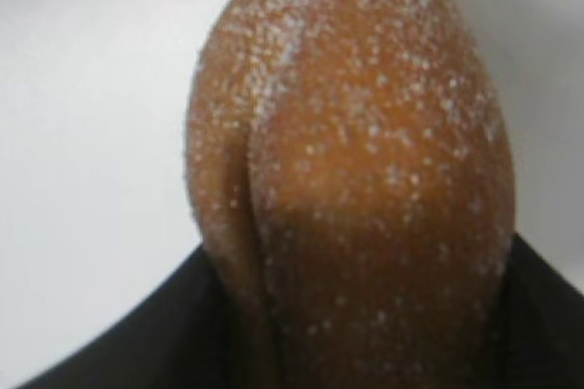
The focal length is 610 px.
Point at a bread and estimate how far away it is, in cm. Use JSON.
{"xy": [350, 188], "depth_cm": 8.0}
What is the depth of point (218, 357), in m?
0.088
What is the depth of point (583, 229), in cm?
17.2
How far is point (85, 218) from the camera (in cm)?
18.2
